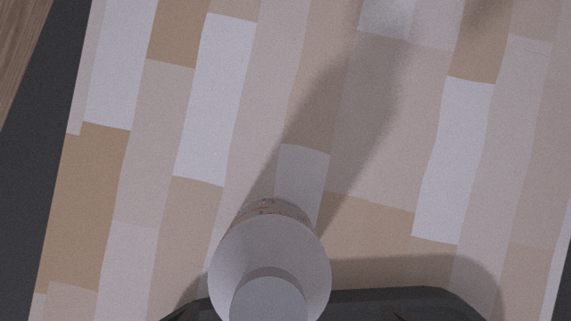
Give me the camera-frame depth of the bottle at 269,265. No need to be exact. Roughly 17 centimeters from the viewpoint.
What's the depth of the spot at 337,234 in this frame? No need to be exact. Roughly 29 centimeters.
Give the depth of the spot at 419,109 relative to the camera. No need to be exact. Estimated at 29 centimeters.
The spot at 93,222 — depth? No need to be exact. About 29 centimeters from the camera.
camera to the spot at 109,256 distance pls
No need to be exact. Approximately 29 centimeters.
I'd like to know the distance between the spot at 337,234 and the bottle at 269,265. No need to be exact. Just about 13 centimeters.
